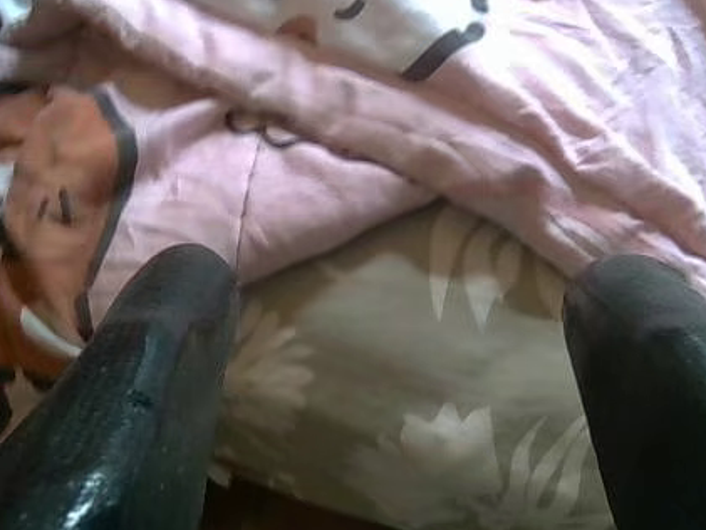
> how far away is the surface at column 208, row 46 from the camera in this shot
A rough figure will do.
36 centimeters
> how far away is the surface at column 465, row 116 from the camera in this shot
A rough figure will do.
33 centimeters
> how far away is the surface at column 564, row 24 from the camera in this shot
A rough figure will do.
36 centimeters
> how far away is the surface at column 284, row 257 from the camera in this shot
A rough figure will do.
34 centimeters
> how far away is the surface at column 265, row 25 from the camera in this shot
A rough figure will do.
37 centimeters
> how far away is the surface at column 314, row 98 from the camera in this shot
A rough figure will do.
35 centimeters
